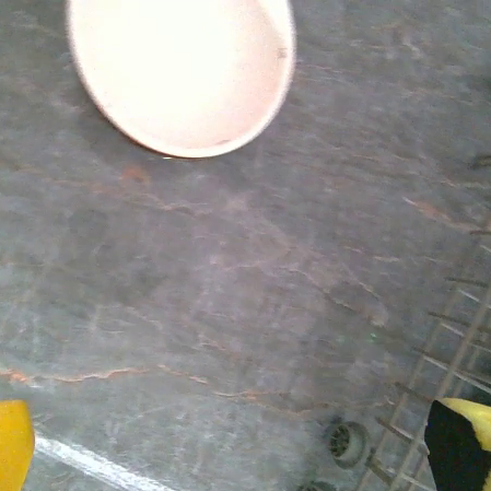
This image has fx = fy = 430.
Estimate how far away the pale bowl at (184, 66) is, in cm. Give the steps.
True size: about 11.1 cm
Opposite edges: (81, 79), (290, 79)
Size in pixels = 290 - 81 = 209 px
Depth = focal length * true size / size in pixels = 430 * 11.1 / 209 = 22.8 cm
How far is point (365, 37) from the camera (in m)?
0.33
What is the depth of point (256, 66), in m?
0.24
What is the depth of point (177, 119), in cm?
23.5
